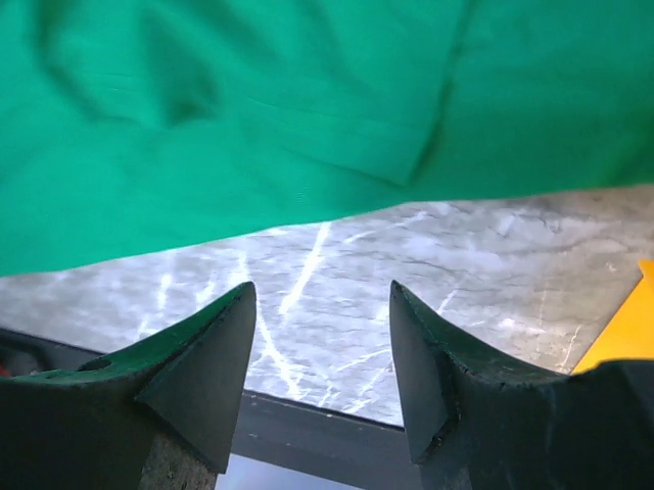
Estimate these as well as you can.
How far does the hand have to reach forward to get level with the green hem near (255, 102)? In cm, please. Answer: 7 centimetres.
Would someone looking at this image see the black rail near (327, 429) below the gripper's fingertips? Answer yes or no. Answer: Yes.
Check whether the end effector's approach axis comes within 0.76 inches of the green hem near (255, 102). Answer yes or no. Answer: No.
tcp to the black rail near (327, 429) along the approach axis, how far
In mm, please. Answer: 12 millimetres.
